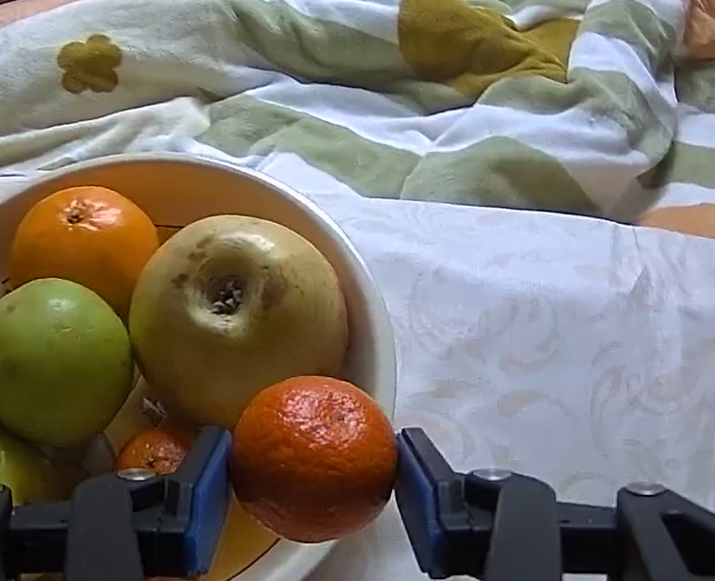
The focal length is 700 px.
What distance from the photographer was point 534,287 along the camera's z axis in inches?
10.89

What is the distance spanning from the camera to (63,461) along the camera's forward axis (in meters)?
0.20

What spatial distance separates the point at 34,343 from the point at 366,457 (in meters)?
0.12

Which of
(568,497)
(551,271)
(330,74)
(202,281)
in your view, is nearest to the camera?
(202,281)

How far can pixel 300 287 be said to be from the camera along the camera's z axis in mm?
209

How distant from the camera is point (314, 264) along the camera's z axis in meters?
0.22

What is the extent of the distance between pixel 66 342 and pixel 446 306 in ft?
0.47

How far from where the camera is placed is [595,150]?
1.599 ft

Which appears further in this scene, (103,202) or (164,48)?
(164,48)

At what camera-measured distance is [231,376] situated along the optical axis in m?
0.20

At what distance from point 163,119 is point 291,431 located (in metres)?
0.53

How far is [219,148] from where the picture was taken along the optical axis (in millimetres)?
581

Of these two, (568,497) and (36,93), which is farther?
(36,93)

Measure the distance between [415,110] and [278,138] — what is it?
0.13 meters

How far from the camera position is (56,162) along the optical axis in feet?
1.91

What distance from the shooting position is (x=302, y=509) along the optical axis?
12.4 cm

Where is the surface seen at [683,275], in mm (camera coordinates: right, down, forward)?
(143, -6, 286)

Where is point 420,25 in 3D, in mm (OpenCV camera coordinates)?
(60, -238, 606)

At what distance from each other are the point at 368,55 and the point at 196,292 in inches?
18.57

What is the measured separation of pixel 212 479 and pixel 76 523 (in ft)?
0.12

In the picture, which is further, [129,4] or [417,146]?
[129,4]

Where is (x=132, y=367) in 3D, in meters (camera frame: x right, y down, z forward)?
(-0.069, 0.024, 0.210)

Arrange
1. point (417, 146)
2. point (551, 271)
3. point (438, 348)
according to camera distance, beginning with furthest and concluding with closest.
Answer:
point (417, 146), point (551, 271), point (438, 348)
